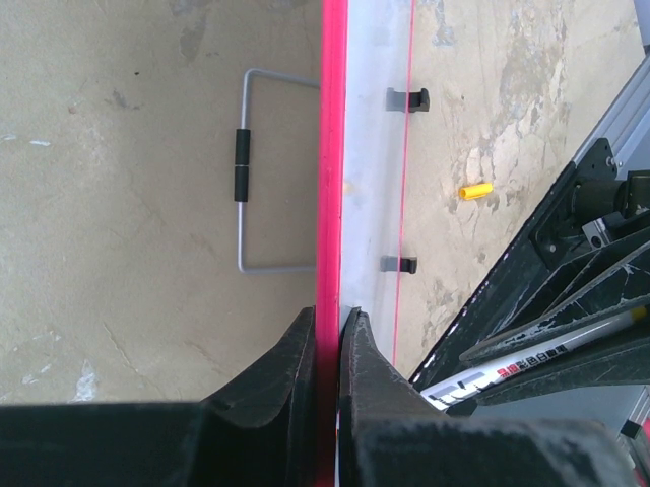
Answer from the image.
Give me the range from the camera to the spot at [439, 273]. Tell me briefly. The z-distance from the camera to the spot at [439, 273] is 0.461 metres.
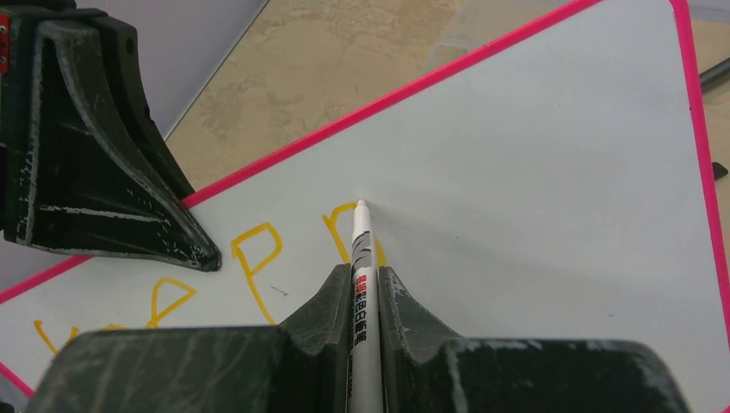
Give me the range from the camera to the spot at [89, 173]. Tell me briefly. The z-distance from the camera to the spot at [89, 173] is 0.156 metres.
